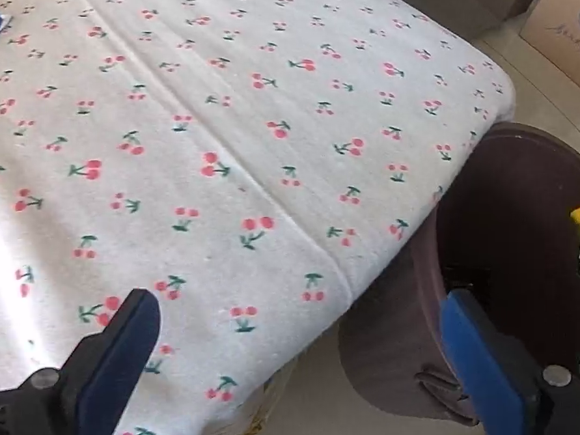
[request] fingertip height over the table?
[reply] I'd estimate 34 mm.
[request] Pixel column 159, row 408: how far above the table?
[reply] It's 0 mm up.
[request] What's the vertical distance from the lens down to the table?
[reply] The camera is at 159 mm.
